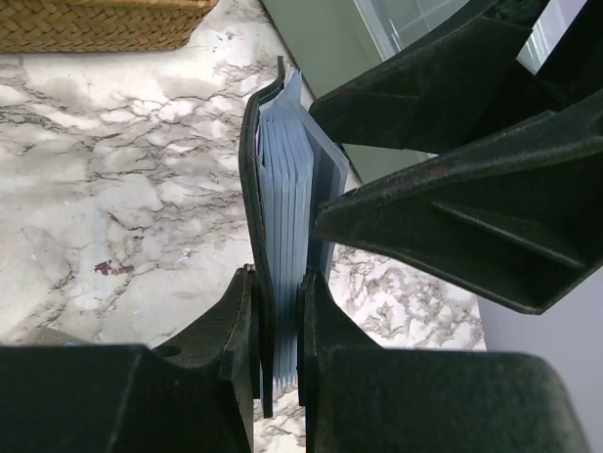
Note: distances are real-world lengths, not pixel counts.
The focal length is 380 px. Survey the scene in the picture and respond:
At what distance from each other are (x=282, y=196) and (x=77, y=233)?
0.200m

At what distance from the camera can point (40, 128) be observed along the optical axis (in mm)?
239

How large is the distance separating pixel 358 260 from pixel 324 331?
0.361m

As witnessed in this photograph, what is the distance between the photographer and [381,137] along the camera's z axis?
179mm

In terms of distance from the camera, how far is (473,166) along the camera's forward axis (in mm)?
102

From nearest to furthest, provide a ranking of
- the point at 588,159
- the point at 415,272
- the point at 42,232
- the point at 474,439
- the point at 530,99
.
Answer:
1. the point at 474,439
2. the point at 588,159
3. the point at 530,99
4. the point at 42,232
5. the point at 415,272

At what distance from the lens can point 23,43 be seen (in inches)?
8.79

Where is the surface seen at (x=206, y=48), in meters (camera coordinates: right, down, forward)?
(-0.085, -0.159, 0.342)

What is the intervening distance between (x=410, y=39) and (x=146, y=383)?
0.369 metres

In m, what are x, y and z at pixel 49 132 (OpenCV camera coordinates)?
(-0.161, -0.060, 0.243)

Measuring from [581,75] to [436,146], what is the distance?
2.41 inches

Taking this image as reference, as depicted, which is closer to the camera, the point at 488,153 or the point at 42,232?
the point at 488,153

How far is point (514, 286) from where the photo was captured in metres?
0.127

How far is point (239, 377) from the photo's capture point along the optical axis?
0.073 meters

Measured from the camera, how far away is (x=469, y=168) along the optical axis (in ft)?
0.336

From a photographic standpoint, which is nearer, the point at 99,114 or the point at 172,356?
the point at 172,356

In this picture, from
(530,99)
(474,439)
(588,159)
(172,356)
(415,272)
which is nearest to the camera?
(474,439)

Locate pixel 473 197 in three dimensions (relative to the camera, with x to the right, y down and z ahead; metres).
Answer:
(0.049, -0.008, 0.109)

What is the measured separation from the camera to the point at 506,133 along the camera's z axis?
10.2 centimetres

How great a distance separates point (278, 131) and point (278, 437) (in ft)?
0.960

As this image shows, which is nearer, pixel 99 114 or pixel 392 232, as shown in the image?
pixel 392 232

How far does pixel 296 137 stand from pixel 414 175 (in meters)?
0.037

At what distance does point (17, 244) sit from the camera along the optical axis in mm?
220
